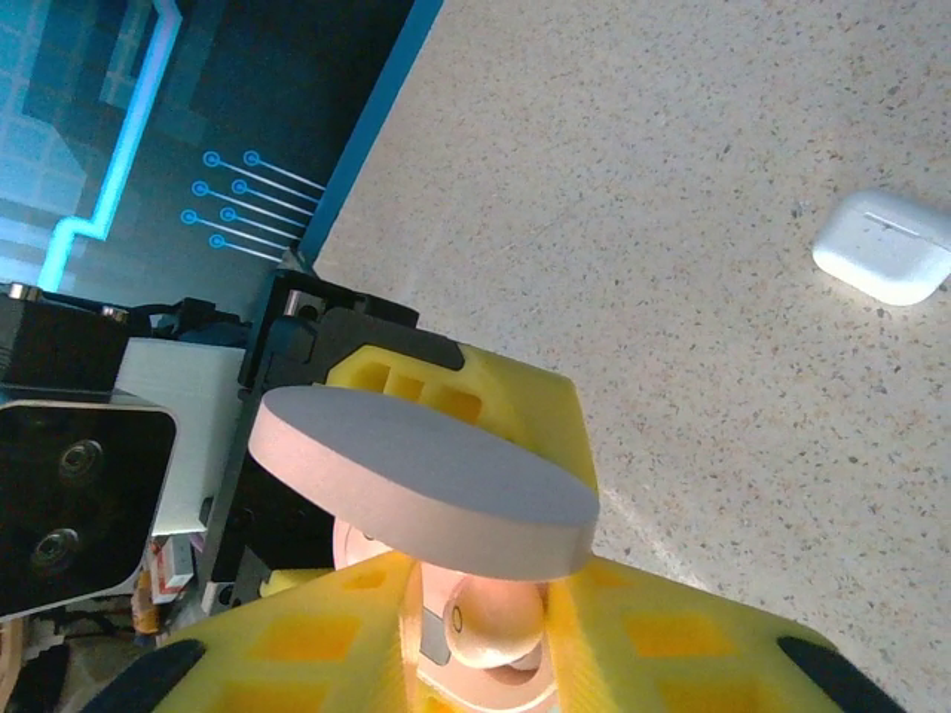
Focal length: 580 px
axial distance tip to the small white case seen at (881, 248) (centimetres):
20.1
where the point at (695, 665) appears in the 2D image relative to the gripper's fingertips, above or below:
below
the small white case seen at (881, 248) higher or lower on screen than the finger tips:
higher
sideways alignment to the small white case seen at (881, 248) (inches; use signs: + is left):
-7.4
